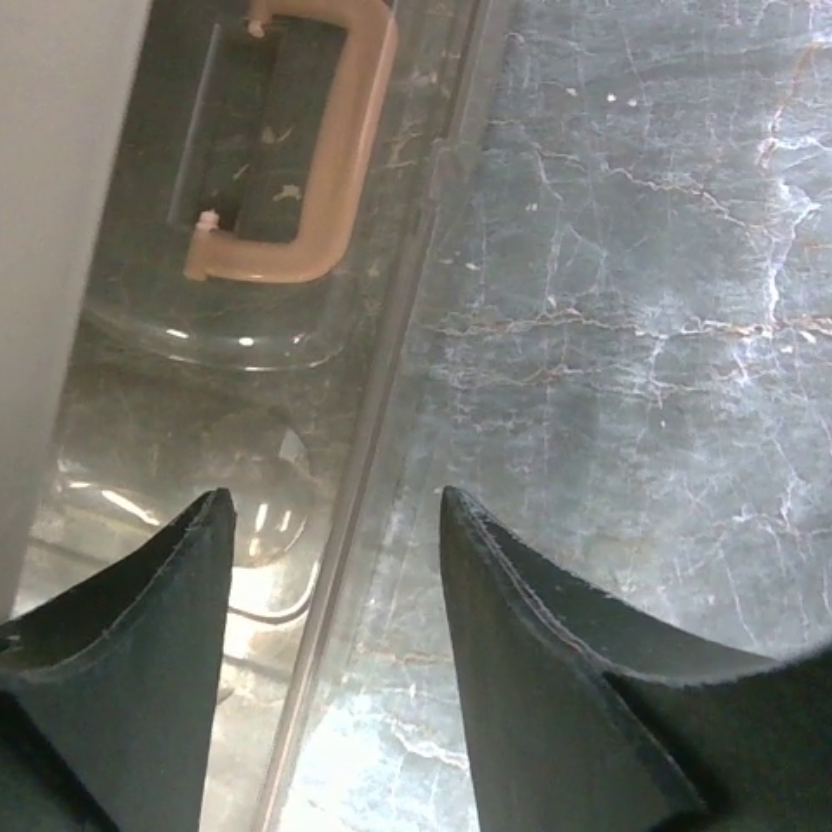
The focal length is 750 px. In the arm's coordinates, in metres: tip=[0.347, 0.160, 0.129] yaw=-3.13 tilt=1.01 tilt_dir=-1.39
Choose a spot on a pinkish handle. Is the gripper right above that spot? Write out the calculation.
Pinkish handle: pixel (344, 148)
Where the gripper would land: (429, 501)
Error right in the image ≈ -0.028 m
Error up in the image ≈ 0.129 m
Image right, in the arm's axes = (cos(yaw), sin(yaw)) = (cos(-3.13), sin(-3.13)) = (-1.000, -0.012)
Image up, in the arm's axes = (-sin(yaw), cos(yaw)) = (0.012, -1.000)
Move = error right * image right + error up * image up = -0.028 * (-1.000, -0.012) + 0.129 * (0.012, -1.000) = (0.030, -0.129) m
New position = tip + move = (0.347, 0.160) + (0.030, -0.129) = (0.377, 0.031) m
Distance to move = sqrt(0.030^2 + (-0.129)^2) = 0.132 m
Lined up (within 0.02 m)? 0.132 >= 0.02, so no
